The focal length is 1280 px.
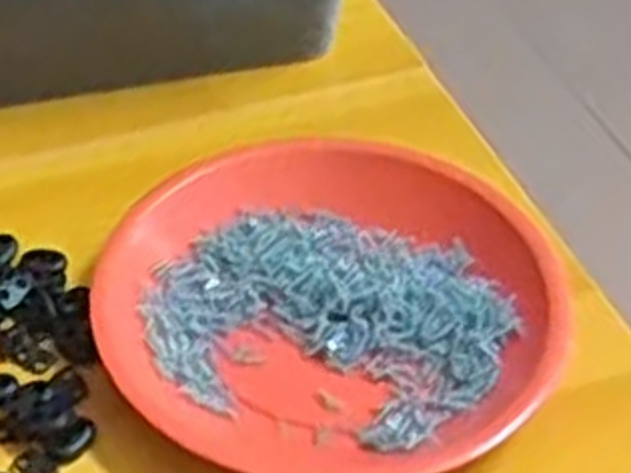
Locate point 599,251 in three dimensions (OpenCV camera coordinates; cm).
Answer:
(32.3, 1.6, 149.1)

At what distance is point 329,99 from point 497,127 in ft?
3.39

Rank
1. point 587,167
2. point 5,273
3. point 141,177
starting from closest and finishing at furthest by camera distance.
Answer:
1. point 5,273
2. point 141,177
3. point 587,167

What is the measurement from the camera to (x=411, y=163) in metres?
0.60

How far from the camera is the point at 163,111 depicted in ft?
2.24

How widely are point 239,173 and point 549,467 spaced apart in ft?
0.64

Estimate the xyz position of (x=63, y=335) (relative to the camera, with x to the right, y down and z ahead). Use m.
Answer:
(-0.109, 0.043, 0.547)

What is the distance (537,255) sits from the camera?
563 millimetres

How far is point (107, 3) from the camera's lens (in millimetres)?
640

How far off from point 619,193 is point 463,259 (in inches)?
35.40

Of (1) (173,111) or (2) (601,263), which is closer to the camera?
(1) (173,111)

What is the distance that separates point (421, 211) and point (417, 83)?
115 millimetres

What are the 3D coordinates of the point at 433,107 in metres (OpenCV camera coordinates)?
(0.062, -0.068, 0.674)

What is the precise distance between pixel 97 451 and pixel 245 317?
90mm

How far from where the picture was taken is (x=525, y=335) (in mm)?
538

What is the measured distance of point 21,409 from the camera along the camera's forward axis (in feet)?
1.71

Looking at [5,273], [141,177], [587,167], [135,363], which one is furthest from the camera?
[587,167]

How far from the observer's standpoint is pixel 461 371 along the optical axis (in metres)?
0.54

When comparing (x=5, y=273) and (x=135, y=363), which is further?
(x=5, y=273)

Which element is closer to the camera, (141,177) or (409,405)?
(409,405)

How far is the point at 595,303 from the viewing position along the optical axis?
21.70 inches

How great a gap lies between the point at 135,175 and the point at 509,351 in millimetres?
237

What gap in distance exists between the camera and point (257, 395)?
1.745 ft
